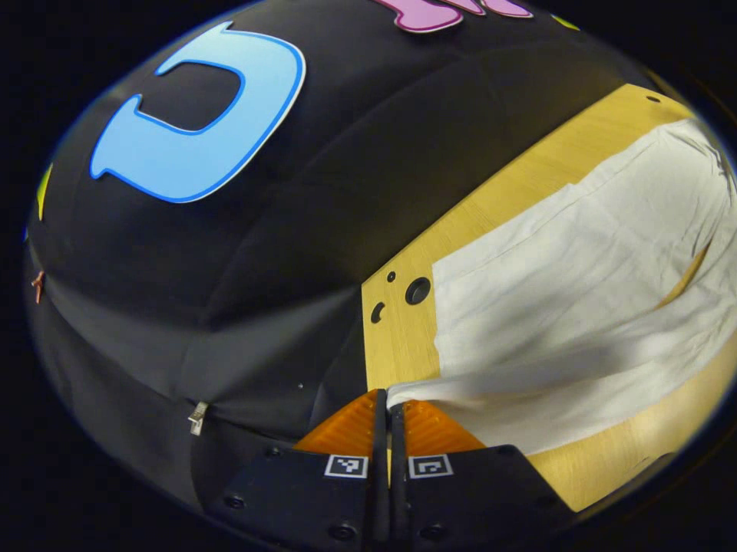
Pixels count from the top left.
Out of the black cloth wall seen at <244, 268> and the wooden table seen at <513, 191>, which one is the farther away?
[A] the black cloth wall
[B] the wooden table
A
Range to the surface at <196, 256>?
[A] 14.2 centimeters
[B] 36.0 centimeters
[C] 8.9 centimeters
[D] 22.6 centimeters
B
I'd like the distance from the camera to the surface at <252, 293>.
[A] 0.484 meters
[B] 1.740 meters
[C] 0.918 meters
A
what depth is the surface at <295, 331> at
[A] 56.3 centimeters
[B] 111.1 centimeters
A
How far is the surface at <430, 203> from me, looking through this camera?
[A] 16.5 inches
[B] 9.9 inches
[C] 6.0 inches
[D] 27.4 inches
A
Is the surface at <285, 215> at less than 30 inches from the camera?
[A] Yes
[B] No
A
